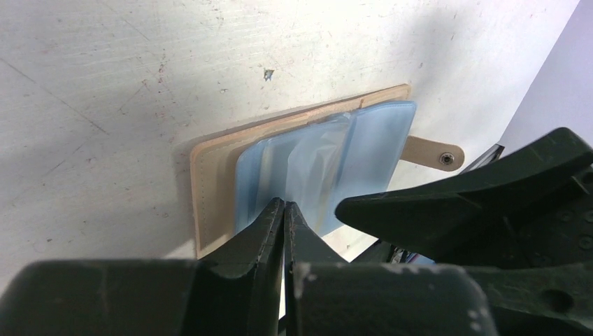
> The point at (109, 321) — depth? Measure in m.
0.029
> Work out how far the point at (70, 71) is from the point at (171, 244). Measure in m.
0.079
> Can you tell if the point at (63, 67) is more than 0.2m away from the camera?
no
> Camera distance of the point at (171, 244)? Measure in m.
0.131
